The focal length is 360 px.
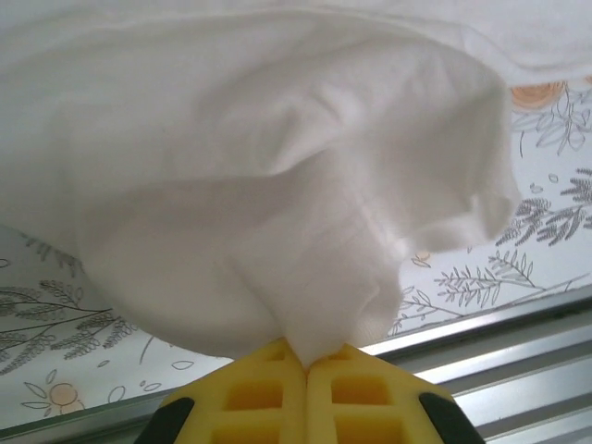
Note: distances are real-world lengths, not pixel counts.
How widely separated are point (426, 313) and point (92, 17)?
0.189 meters

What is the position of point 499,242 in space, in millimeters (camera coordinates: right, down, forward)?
(97, 10, 174)

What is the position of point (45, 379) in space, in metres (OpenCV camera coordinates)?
(-0.107, 0.066, 0.150)

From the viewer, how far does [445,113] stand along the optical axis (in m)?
0.154

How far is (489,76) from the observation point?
0.155m

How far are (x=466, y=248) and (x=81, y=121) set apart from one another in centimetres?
17.6

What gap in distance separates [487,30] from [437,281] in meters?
0.118

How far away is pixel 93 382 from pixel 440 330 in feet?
0.523

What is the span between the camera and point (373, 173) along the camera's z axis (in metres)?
0.150

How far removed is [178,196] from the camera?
0.142 meters

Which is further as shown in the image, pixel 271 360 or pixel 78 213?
pixel 78 213

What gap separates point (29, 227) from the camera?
0.141m

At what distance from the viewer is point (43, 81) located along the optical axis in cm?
13.5

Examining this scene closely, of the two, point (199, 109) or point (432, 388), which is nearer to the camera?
point (432, 388)

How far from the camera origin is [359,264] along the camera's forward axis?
0.116 metres

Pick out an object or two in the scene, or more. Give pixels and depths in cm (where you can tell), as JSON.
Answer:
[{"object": "t-shirt", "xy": [277, 185]}, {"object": "metal rail", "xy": [518, 366], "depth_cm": 18.3}, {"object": "floral table cover", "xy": [546, 268], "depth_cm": 17.9}]

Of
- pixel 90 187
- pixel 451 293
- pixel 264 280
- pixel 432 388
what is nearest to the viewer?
pixel 432 388

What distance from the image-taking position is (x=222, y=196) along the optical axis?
141 mm
